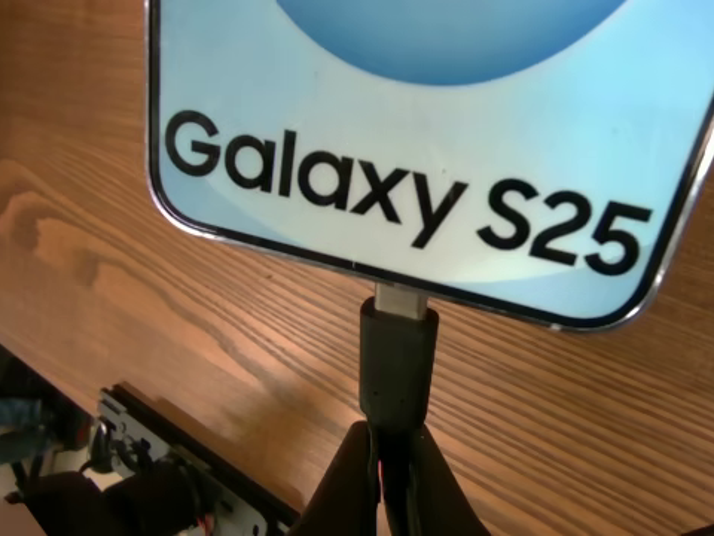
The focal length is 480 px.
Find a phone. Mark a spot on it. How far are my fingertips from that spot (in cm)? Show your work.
Where the fingertips would meet: at (389, 444), depth ≈ 9.5 cm
Phone: at (452, 148), depth ≈ 5.7 cm
Ahead = object depth - fingertip depth = 5.7 - 9.5 = -3.8 cm
Right of the fingertips ≈ 0.7 cm
Down from the fingertips ≈ -4.9 cm
Total distance = √(ahead² + right² + down²) = √((-3.8)² + 0.7² + (-4.9)²) = 6.2 cm
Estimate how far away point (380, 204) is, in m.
0.061
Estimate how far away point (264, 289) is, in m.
0.409
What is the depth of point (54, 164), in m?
0.545
